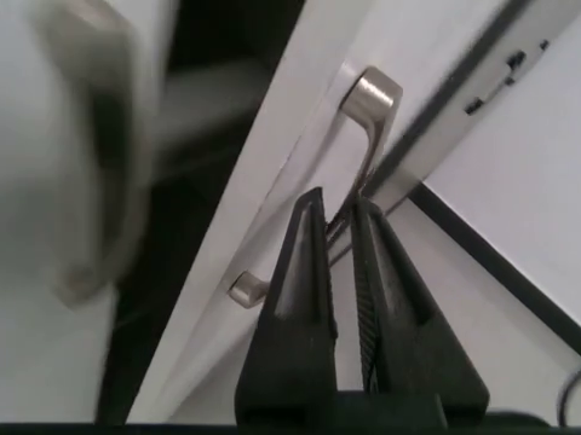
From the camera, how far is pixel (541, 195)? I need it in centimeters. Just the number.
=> 98.7
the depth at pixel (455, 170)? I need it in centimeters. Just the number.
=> 107.8
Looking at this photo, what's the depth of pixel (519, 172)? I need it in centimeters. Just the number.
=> 99.8
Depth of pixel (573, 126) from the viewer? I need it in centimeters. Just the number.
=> 89.4
